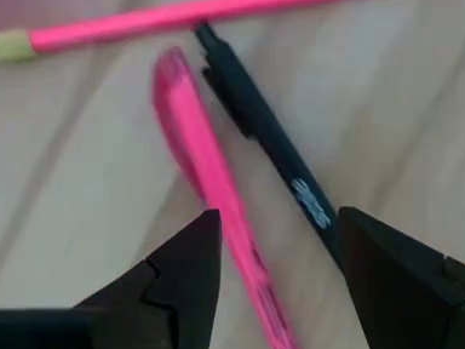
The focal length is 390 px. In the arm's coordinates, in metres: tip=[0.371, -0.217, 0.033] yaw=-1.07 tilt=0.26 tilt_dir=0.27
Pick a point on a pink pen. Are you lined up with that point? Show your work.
Pink pen: at (213, 183)
Spot straight below the gripper: (263, 195)
Gap right in the picture ≈ -0.019 m
Gap up in the picture ≈ 0.006 m
Picture right, in the arm's axes = (cos(yaw), sin(yaw)) = (cos(-1.07), sin(-1.07)) = (0.480, -0.877)
Picture up, in the arm's axes = (-sin(yaw), cos(yaw)) = (0.877, 0.480)
Move = gap right × picture right + gap up × picture up = -0.019 × (0.480, -0.877) + 0.006 × (0.877, 0.480) = (-0.004, 0.020) m
Goal = tip + move = (0.371, -0.217) + (-0.004, 0.020) = (0.367, -0.197) m
Distance to move = √((-0.004)² + 0.020²) = 0.02040 m
Lined up (within 0.02 m)? 0.02040 ≥ 0.02, so no
